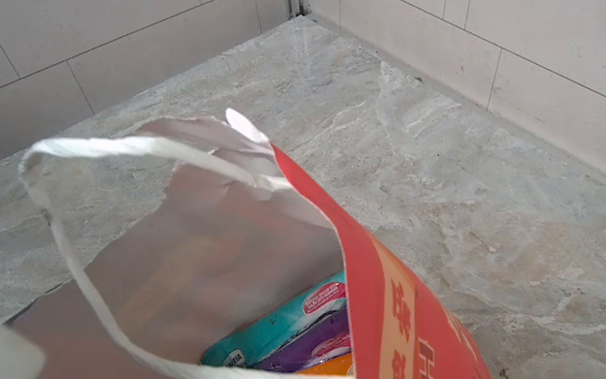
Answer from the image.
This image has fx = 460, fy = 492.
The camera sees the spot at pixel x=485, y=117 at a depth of 63.5 cm.
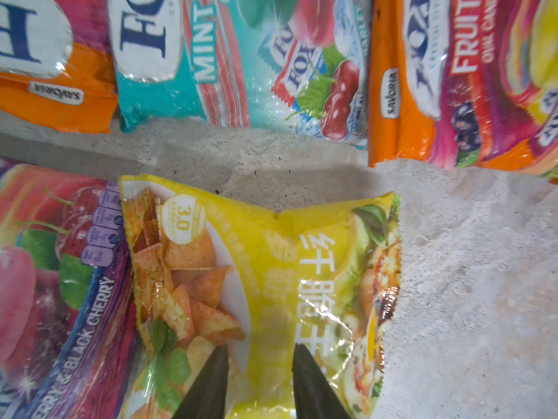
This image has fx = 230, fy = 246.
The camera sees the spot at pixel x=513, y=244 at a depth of 17.3 cm.
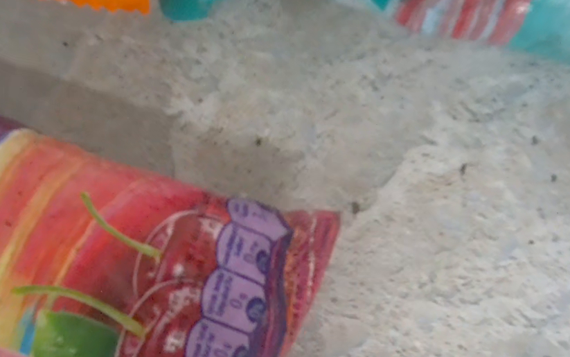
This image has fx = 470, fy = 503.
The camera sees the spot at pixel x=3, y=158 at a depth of 7.8 cm.
